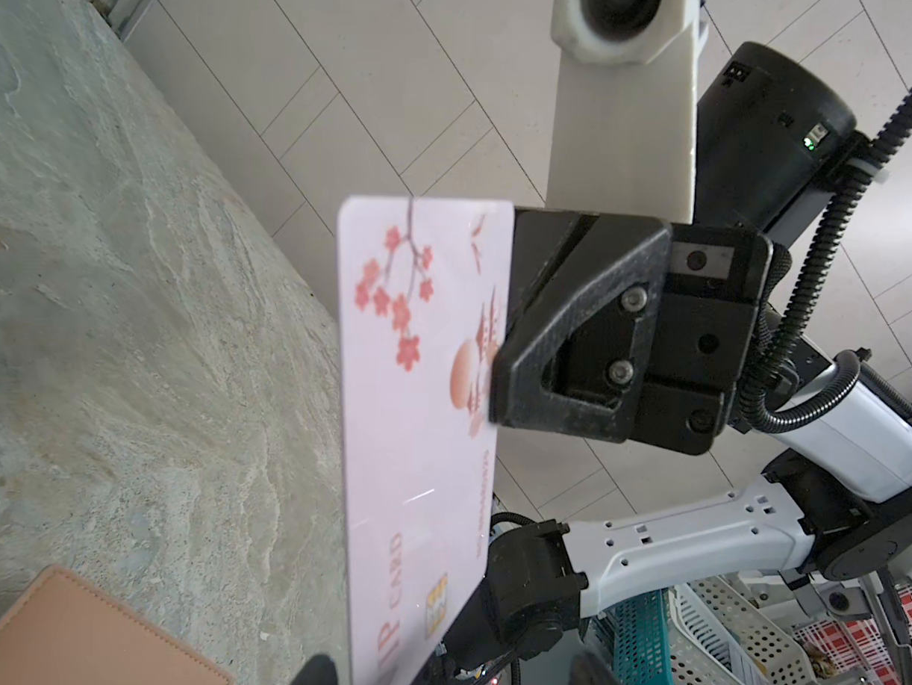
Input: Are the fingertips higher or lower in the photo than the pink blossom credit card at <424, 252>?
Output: lower
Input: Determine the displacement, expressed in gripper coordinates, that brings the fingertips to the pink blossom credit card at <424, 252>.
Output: left by 0.5cm, up by 7.0cm, forward by 1.4cm
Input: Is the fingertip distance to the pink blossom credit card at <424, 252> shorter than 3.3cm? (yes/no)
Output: no
